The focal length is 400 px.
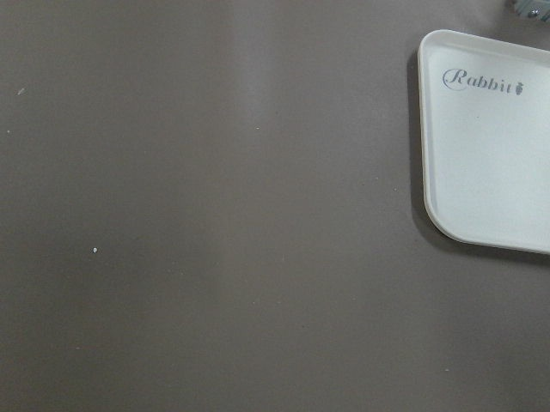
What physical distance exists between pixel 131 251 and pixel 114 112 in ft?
0.384

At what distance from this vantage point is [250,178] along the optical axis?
318 mm

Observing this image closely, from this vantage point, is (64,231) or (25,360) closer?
(25,360)

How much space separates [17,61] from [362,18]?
0.314 metres

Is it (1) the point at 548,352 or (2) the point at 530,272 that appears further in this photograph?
(2) the point at 530,272

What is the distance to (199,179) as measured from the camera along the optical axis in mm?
311

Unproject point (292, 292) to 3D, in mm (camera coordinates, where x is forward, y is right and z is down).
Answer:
(291, 13, 61)

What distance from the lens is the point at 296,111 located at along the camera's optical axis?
347mm

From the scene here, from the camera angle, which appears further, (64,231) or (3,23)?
(3,23)

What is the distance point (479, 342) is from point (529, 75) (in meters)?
0.279

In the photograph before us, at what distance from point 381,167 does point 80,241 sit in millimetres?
242

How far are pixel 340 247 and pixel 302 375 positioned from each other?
0.097m

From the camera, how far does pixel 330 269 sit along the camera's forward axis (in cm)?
30.2

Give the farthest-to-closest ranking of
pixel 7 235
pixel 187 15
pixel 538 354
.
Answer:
pixel 187 15
pixel 538 354
pixel 7 235

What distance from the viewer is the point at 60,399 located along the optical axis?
246 millimetres

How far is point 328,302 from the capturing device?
0.959ft

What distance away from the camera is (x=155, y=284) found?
0.278 metres

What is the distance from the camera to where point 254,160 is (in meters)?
0.325

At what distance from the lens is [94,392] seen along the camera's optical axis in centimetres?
25.0

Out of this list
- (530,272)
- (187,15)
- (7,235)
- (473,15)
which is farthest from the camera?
(473,15)

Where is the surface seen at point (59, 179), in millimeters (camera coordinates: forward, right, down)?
(295, -159, -21)

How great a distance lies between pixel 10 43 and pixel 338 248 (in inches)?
12.45

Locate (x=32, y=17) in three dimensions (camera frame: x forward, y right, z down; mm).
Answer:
(341, -209, -164)
